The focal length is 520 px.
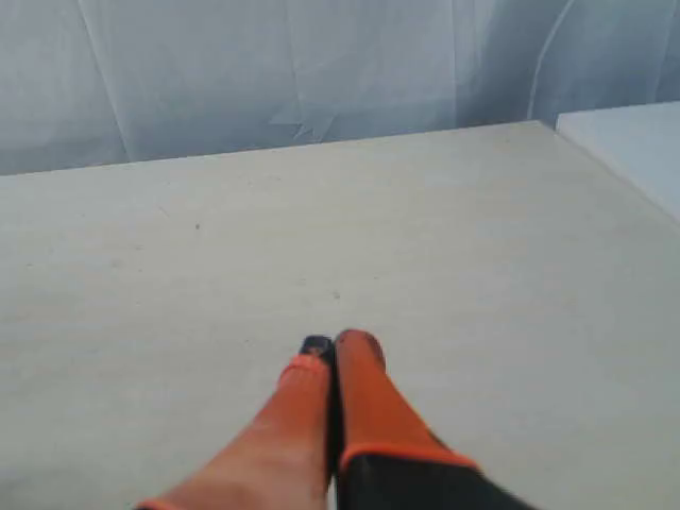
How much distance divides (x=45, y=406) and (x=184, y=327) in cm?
10.0

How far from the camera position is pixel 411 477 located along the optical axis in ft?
0.216

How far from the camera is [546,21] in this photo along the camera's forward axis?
701 millimetres

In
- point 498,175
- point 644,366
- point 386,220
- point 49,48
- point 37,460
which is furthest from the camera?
point 49,48

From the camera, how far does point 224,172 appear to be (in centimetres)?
60.4

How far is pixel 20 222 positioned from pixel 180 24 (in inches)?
11.83

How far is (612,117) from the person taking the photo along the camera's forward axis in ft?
2.181

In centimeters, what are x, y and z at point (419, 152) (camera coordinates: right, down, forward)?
(9.6, -9.6, 62.8)

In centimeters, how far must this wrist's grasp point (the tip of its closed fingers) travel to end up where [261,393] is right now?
23.2

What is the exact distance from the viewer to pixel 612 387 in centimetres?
32.4

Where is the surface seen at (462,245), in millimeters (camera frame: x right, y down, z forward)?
(109, 12, 461)

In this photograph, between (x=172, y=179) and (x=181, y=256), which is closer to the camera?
(x=181, y=256)

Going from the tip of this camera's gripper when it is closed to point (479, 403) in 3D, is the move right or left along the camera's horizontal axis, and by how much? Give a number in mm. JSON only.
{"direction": "right", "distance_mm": 86}

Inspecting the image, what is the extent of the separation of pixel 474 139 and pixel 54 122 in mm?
544

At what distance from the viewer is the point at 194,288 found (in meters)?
0.429

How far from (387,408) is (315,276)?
35.4cm

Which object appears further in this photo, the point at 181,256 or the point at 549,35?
the point at 549,35

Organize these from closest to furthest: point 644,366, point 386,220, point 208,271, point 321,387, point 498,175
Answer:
point 321,387 → point 644,366 → point 208,271 → point 386,220 → point 498,175

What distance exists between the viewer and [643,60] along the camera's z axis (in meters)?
0.746

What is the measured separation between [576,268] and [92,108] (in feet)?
1.996

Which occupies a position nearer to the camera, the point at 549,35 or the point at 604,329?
the point at 604,329

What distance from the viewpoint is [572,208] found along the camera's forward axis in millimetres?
503

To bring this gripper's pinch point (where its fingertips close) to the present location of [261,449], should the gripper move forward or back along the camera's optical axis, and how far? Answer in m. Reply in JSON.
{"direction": "back", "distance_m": 0.048}

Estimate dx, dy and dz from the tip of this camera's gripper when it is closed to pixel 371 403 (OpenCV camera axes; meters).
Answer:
(0.006, -0.004, -0.035)

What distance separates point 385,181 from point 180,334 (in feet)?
0.922

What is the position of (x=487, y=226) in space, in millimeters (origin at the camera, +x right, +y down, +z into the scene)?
(137, -5, 485)

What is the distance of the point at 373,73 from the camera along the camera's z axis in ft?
2.324
